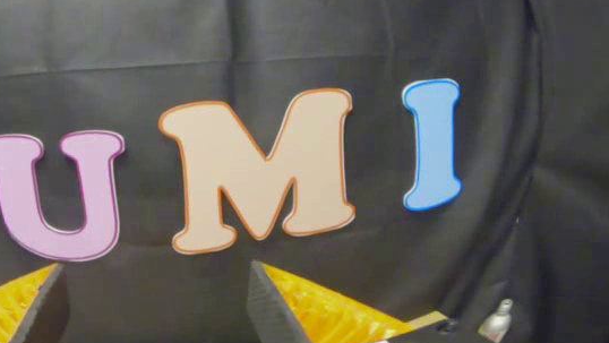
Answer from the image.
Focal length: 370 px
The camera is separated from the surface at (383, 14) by 72cm.
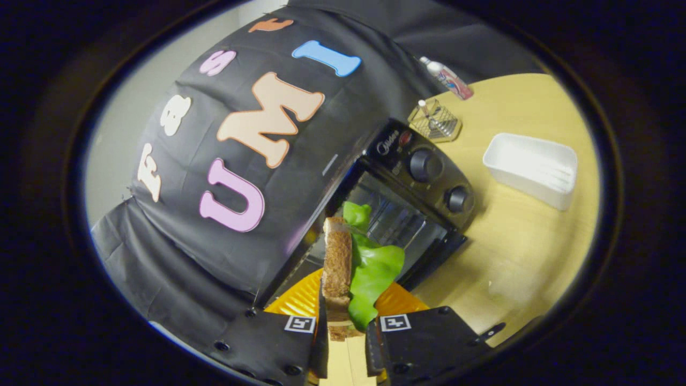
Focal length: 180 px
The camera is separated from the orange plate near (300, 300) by 9cm.
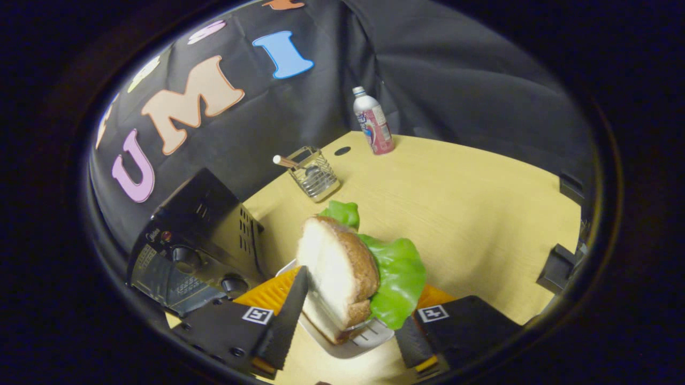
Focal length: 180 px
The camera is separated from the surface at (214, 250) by 15cm.
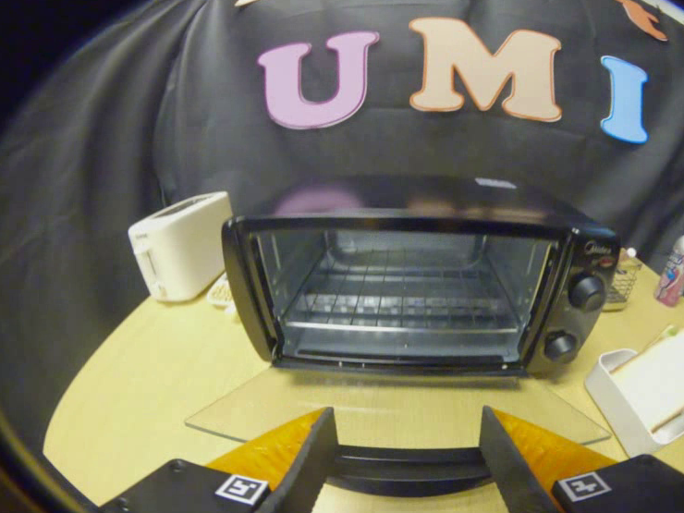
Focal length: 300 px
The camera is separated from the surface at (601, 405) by 18cm.
